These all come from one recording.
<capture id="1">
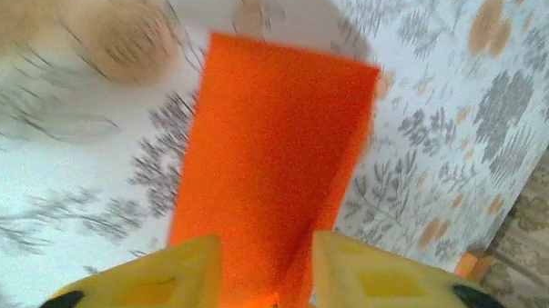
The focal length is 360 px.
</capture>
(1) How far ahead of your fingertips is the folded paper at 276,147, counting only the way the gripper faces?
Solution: around 6.8 cm
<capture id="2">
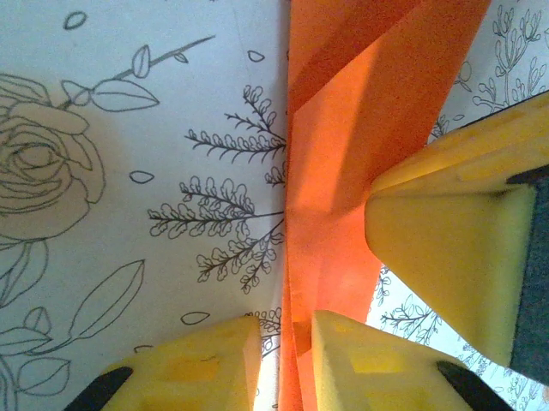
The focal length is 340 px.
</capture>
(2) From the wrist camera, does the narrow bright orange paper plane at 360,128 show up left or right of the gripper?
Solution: right
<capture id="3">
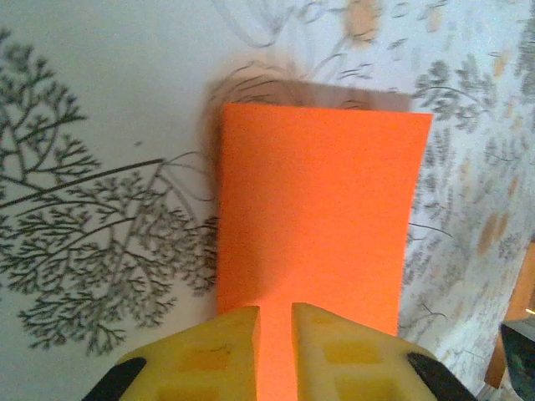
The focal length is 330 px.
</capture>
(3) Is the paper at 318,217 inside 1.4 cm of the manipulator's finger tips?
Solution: nope
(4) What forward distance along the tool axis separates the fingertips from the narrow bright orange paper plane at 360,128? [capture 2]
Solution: around 2.3 cm
